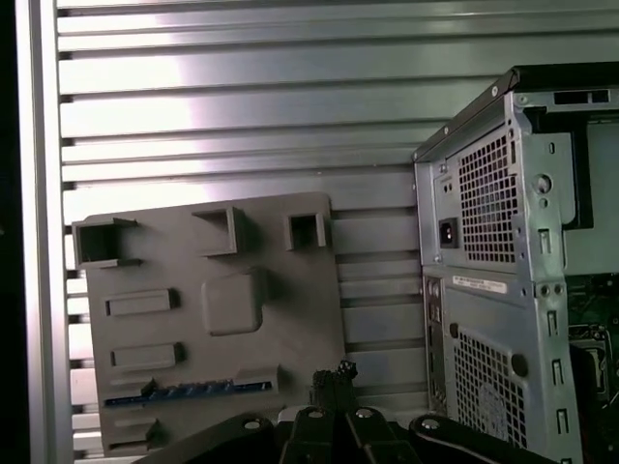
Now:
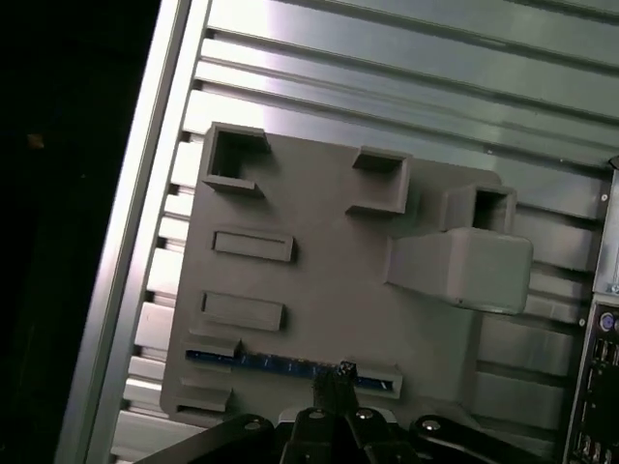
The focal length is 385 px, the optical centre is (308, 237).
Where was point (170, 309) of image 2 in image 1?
[92, 370]
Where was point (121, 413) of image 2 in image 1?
[76, 461]
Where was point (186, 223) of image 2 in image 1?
[87, 299]
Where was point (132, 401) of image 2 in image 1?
[83, 450]
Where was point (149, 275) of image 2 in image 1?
[69, 347]
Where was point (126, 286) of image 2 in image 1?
[53, 361]
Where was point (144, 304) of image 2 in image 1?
[71, 371]
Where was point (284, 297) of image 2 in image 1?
[178, 336]
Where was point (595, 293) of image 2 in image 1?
[423, 266]
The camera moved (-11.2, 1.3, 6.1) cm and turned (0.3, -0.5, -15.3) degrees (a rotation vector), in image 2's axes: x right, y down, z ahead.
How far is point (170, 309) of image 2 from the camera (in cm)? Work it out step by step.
Match in image 1: (92, 370)
Lens distortion: small
With the camera's turn undone = (92, 370) rotated by (-0.3, 0.5, 15.3) degrees = (69, 310)
Disparity in x = 69 - 170 = -101 px
Pixels from centre = 69 - 308 = -239 px
Depth = (focal length * move right - pixels from centre * move ahead) / disparity = (385 * (-11.2) - (-239) * 6.1) / (-101) = (-4312 - (-1457.9)) / (-101) = -2854.1 / (-101) = 28.3 cm
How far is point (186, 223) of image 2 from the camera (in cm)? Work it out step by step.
Match in image 1: (87, 299)
Lens distortion: small
With the camera's turn undone = (87, 299) rotated by (-0.3, 0.5, 15.3) degrees = (83, 241)
Disparity in x = 83 - 186 = -103 px
Pixels from centre = 83 - 308 = -225 px
Depth = (focal length * move right - pixels from centre * move ahead) / disparity = (385 * (-11.2) - (-225) * 6.1) / (-103) = (-4312 - (-1372.5)) / (-103) = -2939.5 / (-103) = 28.5 cm
